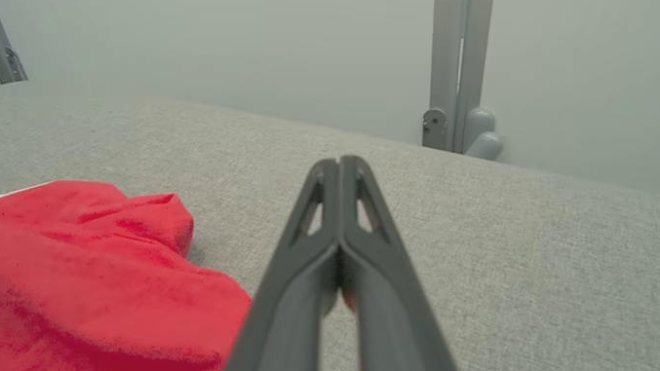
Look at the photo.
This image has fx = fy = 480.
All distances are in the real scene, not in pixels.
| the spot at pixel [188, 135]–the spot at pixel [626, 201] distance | 0.34 m |
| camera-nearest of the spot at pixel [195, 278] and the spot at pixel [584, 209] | The spot at pixel [195, 278] |
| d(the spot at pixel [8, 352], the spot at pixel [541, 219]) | 0.29 m |
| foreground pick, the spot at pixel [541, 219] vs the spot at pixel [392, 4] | The spot at pixel [541, 219] |
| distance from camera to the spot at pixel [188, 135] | 0.42 m |
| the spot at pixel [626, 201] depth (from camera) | 0.33 m |
